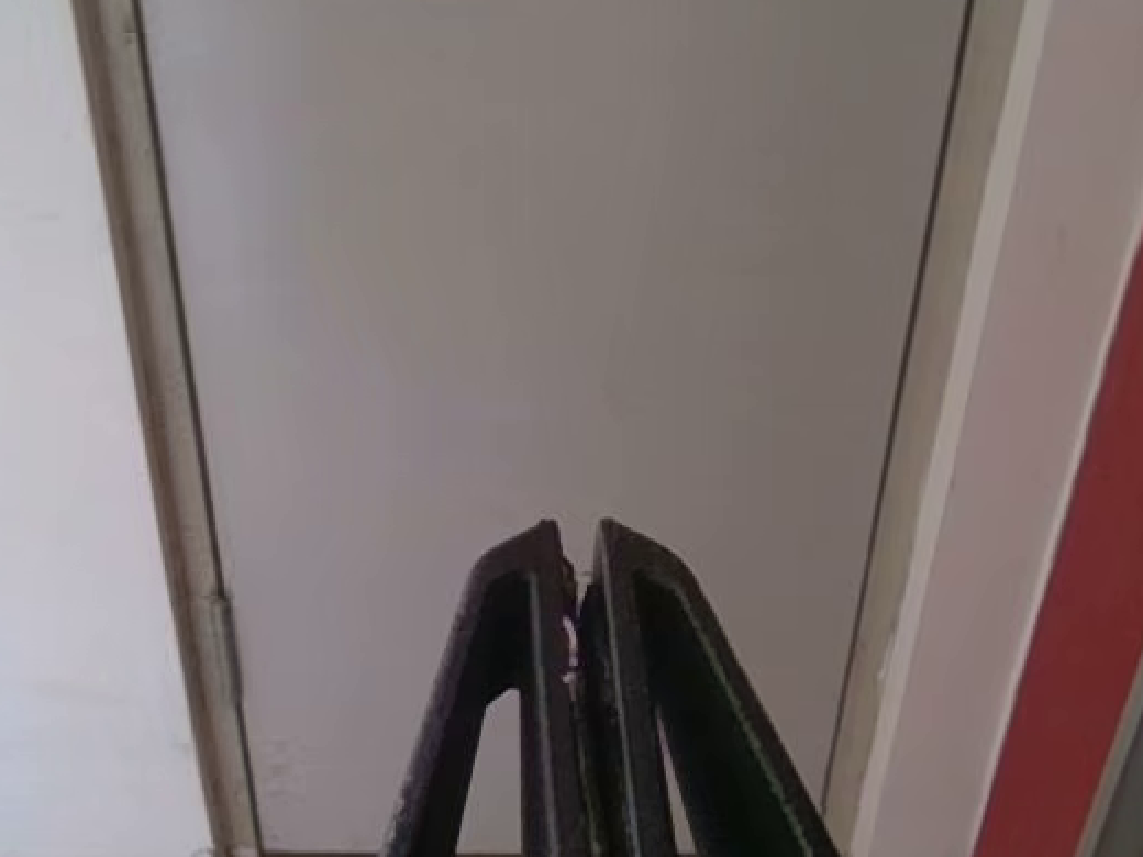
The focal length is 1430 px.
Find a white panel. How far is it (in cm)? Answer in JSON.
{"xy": [557, 264], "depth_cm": 98.6}
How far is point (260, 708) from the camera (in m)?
1.245
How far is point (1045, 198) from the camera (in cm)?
90.7
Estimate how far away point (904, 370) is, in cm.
102.7
